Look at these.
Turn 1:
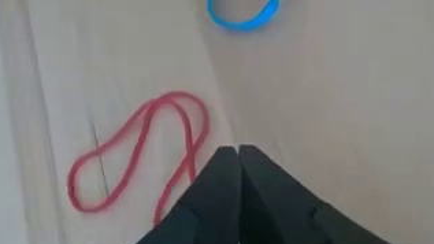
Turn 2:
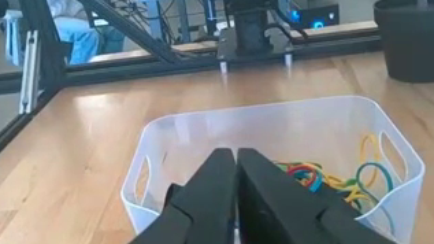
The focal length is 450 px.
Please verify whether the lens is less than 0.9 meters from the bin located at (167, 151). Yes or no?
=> Yes
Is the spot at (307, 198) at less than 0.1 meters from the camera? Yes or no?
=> Yes
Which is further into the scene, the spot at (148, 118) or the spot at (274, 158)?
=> The spot at (148, 118).
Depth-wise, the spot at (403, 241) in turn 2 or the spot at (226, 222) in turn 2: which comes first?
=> The spot at (226, 222) in turn 2, it seems.
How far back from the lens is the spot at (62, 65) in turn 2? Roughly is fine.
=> The camera is 0.79 meters from the spot at (62, 65) in turn 2.
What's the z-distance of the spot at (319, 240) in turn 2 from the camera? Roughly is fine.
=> Roughly 0.06 meters from the viewpoint.
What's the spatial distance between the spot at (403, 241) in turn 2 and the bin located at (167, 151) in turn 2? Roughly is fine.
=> Close to 0.20 meters.
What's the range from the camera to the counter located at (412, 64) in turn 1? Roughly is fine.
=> Its depth is about 0.17 meters.
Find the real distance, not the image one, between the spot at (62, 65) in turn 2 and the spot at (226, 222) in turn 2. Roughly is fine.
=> My estimate is 0.78 meters.
